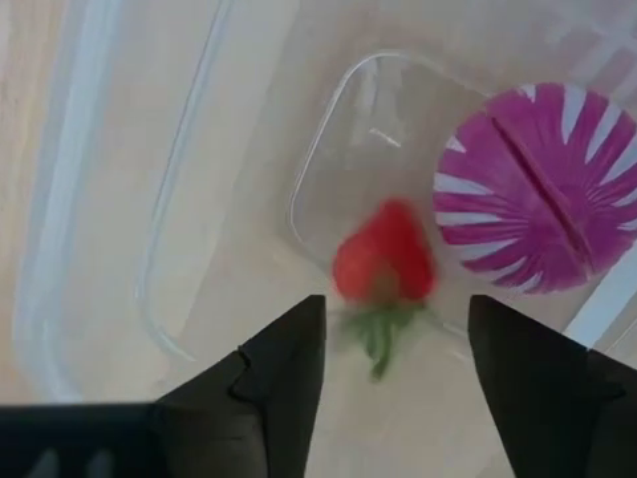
1. Could you tell me whether the purple striped ball would fit into a gap 7 centimetres wide?
Yep
2. From the camera's point of view, which is nearer: the small red strawberry at (382,270) or the purple striped ball?
The purple striped ball
3. For the log: distance between the small red strawberry at (382,270) and the purple striped ball at (546,181)? Measure in centimetres.
About 6.1 centimetres
